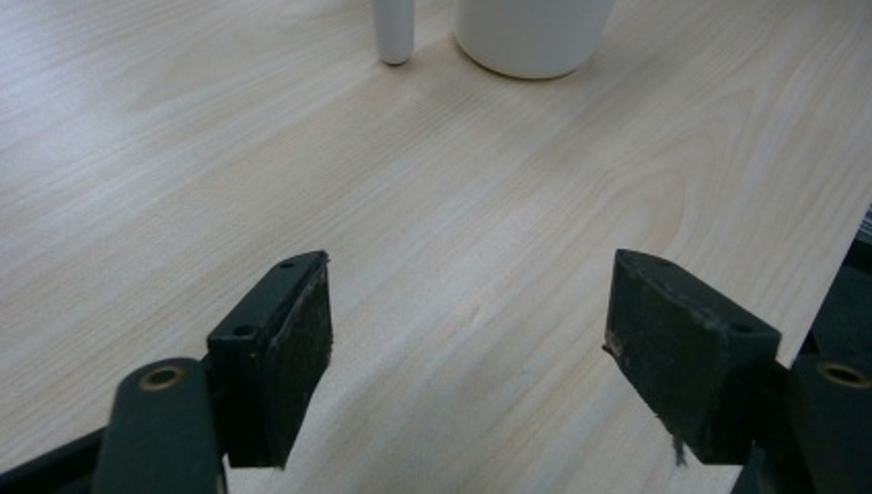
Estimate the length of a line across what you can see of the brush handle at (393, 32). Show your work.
Real span: about 1.5 cm
Edge pixels: (377, 32), (412, 32)
Span in pixels = 412 - 377 = 35 px
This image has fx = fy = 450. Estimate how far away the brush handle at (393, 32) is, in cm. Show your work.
Depth = focal length * real span / span in pixels = 450 * 1.5 / 35 = 19.3 cm
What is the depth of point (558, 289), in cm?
14.8
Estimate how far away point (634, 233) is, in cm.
16.3
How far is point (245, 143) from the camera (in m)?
0.177
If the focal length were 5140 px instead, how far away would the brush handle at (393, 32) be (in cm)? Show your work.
Depth = focal length * real span / span in pixels = 5140 * 1.5 / 35 = 220.3 cm
